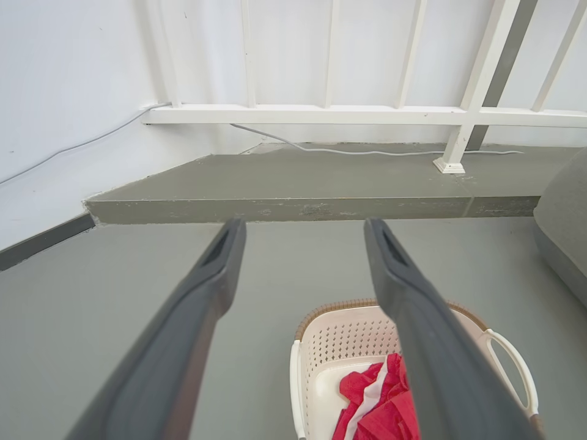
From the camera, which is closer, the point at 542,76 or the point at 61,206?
the point at 61,206

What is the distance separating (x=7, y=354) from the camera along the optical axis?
520mm

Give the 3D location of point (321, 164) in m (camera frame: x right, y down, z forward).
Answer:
(0.083, -0.172, 0.909)

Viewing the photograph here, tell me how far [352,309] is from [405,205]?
437 mm

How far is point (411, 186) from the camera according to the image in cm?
82.4

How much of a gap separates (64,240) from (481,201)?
1092 millimetres

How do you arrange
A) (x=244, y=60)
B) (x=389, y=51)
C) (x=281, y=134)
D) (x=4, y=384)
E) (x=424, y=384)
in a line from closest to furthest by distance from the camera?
(x=424, y=384)
(x=4, y=384)
(x=244, y=60)
(x=389, y=51)
(x=281, y=134)

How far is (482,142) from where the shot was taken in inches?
40.88

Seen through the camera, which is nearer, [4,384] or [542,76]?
[4,384]

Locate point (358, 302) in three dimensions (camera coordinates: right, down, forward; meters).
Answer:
(0.094, 0.121, 0.445)

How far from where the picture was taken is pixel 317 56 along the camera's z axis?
2.579 ft

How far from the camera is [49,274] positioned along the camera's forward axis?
66.5cm

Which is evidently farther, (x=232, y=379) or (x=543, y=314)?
(x=543, y=314)

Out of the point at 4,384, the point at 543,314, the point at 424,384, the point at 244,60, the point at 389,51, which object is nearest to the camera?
the point at 424,384

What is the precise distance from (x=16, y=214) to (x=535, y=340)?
110.3 centimetres

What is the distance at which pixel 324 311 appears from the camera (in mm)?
443

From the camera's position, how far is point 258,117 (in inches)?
29.88

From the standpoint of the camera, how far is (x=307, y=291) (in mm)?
638

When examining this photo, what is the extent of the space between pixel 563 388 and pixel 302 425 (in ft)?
1.51

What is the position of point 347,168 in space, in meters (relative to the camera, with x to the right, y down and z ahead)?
(0.159, -0.154, 0.894)

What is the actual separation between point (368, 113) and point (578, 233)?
50.7cm

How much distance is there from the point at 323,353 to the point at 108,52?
745 mm

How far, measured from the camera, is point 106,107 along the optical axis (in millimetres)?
675
